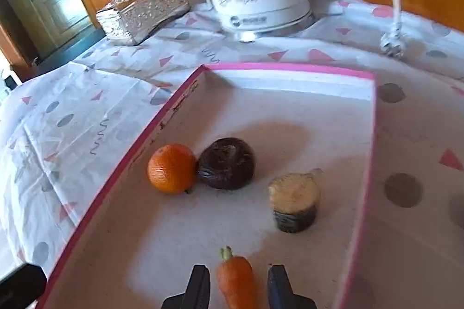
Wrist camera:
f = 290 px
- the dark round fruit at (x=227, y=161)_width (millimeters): 42
